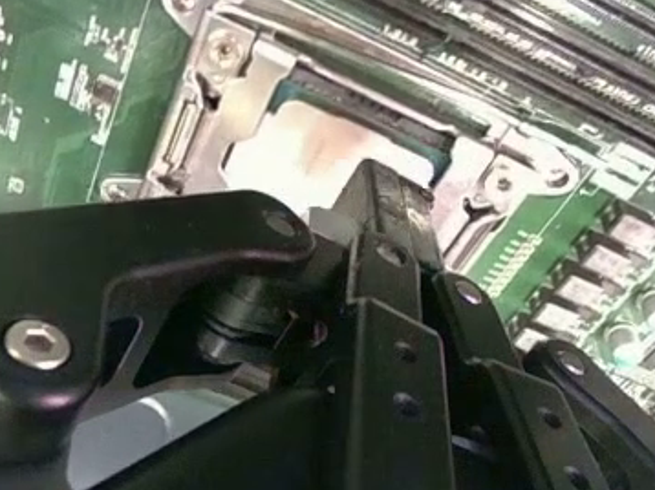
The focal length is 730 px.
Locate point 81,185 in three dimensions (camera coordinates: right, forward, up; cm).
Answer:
(-6.5, 19.0, 1.6)

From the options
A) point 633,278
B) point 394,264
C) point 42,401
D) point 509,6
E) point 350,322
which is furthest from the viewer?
point 633,278

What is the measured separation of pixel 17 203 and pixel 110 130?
1.53 inches

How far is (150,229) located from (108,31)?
85mm

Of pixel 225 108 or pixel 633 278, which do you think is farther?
pixel 633 278

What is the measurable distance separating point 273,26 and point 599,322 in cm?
11.9

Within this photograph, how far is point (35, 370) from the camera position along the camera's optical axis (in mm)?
70

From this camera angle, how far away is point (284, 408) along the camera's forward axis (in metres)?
0.086

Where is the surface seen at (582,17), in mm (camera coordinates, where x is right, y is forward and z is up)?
(53, 149, 47)

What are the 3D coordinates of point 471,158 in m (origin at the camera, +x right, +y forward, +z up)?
(0.033, 0.168, 0.020)

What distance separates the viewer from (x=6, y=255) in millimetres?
81

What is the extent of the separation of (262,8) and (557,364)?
0.312ft

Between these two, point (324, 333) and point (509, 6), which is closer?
point (324, 333)

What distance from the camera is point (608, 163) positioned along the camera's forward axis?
171 mm

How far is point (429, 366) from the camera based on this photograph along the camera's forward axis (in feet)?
0.308

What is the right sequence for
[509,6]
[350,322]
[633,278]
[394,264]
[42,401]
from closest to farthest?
[42,401] < [350,322] < [394,264] < [509,6] < [633,278]

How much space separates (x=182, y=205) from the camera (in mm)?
107

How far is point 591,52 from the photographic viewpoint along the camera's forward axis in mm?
153

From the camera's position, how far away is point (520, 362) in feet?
0.377

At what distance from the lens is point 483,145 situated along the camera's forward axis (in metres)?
0.167

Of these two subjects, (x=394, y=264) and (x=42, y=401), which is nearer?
(x=42, y=401)

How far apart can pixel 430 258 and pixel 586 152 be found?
0.058 meters

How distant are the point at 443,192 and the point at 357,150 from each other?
2.3cm
